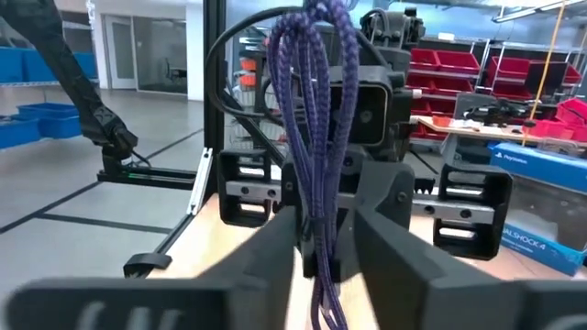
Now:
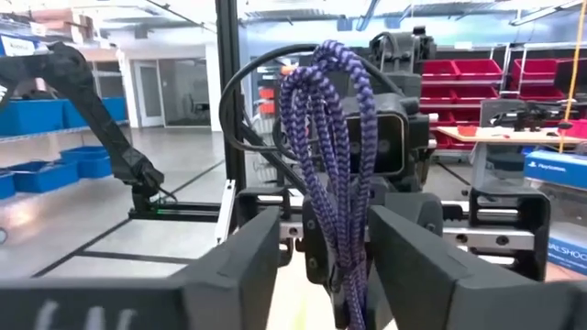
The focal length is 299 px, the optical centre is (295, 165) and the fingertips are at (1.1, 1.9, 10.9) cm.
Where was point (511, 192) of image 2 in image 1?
[479, 169]
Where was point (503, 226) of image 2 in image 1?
[468, 201]
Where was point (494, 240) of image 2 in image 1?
[459, 213]
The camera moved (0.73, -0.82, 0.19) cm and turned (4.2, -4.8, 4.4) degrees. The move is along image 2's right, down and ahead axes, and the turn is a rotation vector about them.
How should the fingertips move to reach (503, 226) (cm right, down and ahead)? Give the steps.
Match in image 1: (468, 201)
Lens distortion: small, but the parallax is too slight for a reliable depth
Depth: about 17.7 cm
Right of the camera = (x - centre x) * depth / focal length = (503 - 295) * 17.7 / 299 = 12.3 cm
Down from the camera = (y - centre y) * depth / focal length = (226 - 165) * 17.7 / 299 = 3.6 cm
Offset = (right, down, depth) - fingertips = (12.3, 3.6, 17.7) - (1.1, 1.9, 10.9) = (11.2, 1.7, 6.8) cm
Between the fingers? no
